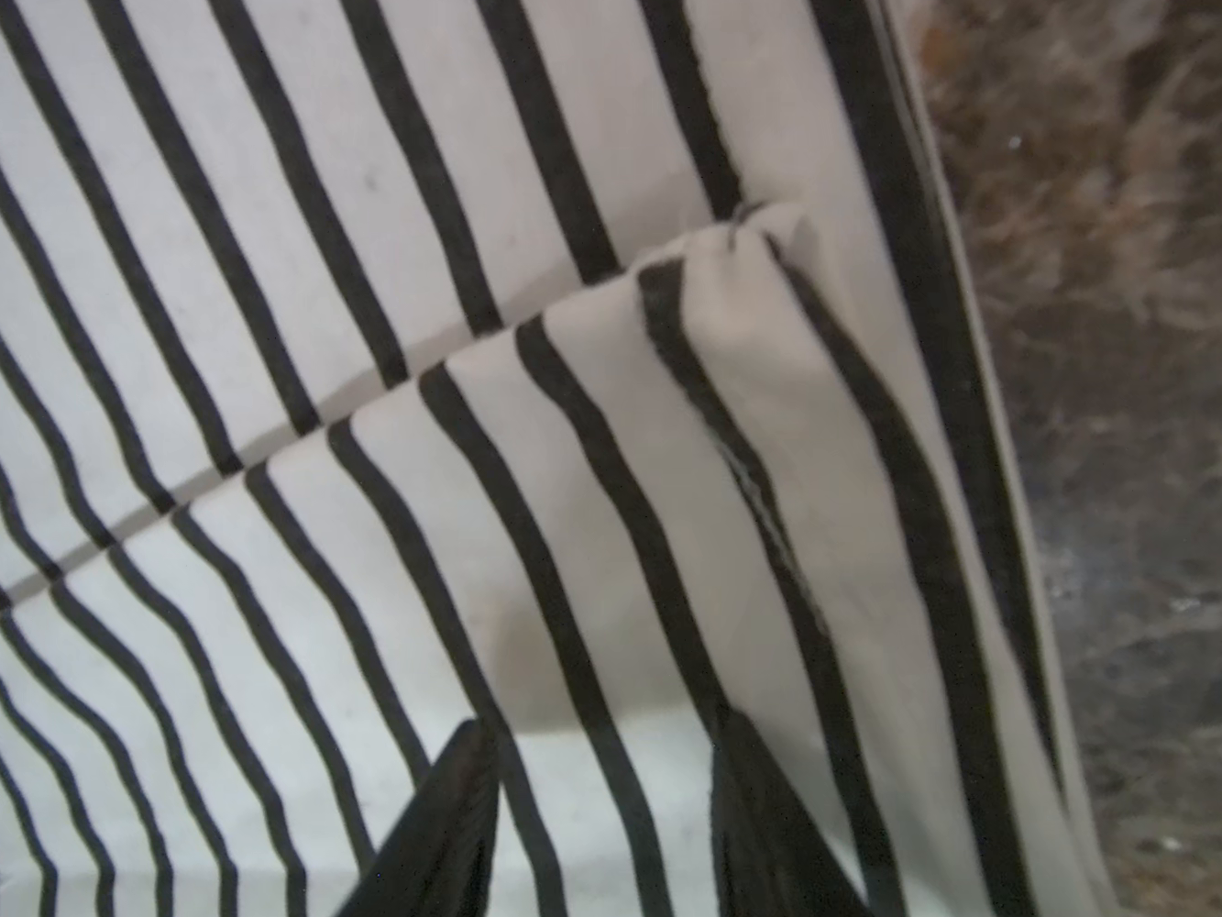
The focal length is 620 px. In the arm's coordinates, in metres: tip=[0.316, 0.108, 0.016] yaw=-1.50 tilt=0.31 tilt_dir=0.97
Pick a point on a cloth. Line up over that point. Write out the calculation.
Cloth: pixel (307, 396)
Going straight down, the gripper lands at: (618, 711)
Error right in the image ≈ -0.051 m
Error up in the image ≈ 0.048 m
Image right, in the arm's axes = (cos(yaw), sin(yaw)) = (cos(-1.50), sin(-1.50)) = (0.071, -0.997)
Image up, in the arm's axes = (-sin(yaw), cos(yaw)) = (0.997, 0.071)
Move = error right × image right + error up × image up = -0.051 × (0.071, -0.997) + 0.048 × (0.997, 0.071) = (0.044, 0.054) m
Target = tip + move = (0.316, 0.108) + (0.044, 0.054) = (0.360, 0.162) m
Distance to move = √(0.044² + 0.054²) = 0.070 m
Lined up before moving (within 0.02 m)? 0.070 ≥ 0.02, so no
